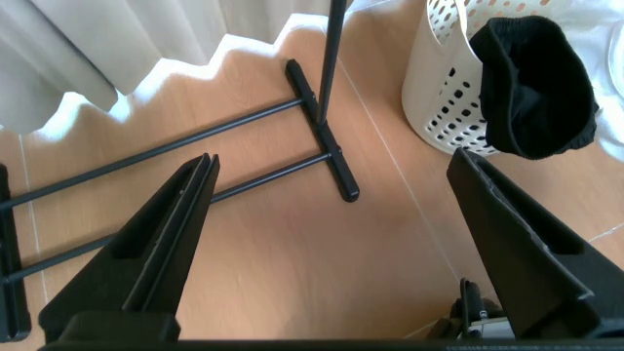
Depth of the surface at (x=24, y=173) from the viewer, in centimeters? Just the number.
74.3
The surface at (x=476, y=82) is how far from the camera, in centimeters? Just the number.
51.9
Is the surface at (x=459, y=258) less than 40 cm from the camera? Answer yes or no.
No
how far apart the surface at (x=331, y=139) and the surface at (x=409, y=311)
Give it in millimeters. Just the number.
417
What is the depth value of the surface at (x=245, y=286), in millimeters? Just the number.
682
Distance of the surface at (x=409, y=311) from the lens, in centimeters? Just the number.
67.8
